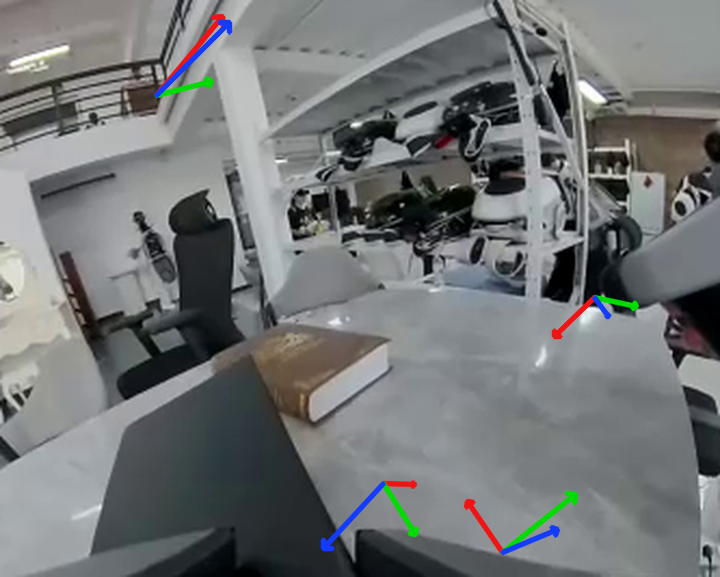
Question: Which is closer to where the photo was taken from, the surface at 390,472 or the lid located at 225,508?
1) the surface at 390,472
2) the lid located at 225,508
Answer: 2

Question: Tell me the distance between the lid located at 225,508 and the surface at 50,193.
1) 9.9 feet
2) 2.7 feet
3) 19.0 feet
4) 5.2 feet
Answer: 3

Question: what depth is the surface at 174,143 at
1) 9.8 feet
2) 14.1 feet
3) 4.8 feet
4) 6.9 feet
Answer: 2

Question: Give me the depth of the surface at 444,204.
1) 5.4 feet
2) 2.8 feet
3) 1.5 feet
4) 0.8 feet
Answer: 1

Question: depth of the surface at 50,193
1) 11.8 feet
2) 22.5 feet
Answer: 1

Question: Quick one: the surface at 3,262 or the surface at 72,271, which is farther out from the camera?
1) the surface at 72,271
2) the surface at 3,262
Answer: 1

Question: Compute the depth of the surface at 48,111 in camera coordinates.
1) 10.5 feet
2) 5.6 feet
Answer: 1

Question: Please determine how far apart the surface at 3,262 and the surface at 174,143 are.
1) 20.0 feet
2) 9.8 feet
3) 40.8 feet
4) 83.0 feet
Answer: 2

